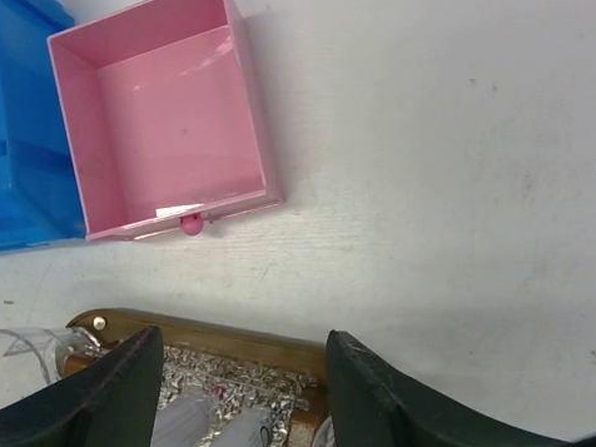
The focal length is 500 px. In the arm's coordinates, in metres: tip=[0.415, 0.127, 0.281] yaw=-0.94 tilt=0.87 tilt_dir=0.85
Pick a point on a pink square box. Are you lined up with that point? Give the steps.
Pink square box: at (160, 103)
Going straight down, the gripper lands at: (327, 293)
Gap right in the image: about -0.148 m
Gap up in the image: about 0.167 m
Image right, in the arm's axes = (cos(yaw), sin(yaw)) = (cos(-0.94), sin(-0.94)) = (0.590, -0.808)
Image up, in the arm's axes = (-sin(yaw), cos(yaw)) = (0.808, 0.590)
Move = gap right * image right + gap up * image up = -0.148 * (0.590, -0.808) + 0.167 * (0.808, 0.590) = (0.048, 0.218) m
Target = tip + move = (0.415, 0.127) + (0.048, 0.218) = (0.463, 0.345) m
Distance to move = sqrt(0.048^2 + 0.218^2) = 0.223 m
Lined up (within 0.02 m)? 0.223 >= 0.02, so no
